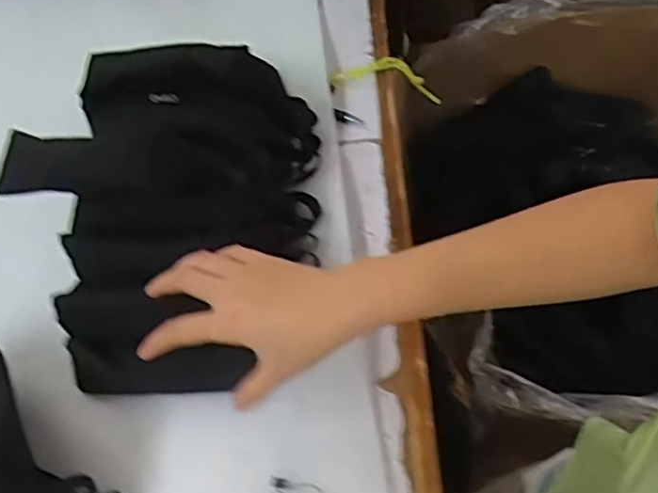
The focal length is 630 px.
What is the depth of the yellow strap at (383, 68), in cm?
76.0
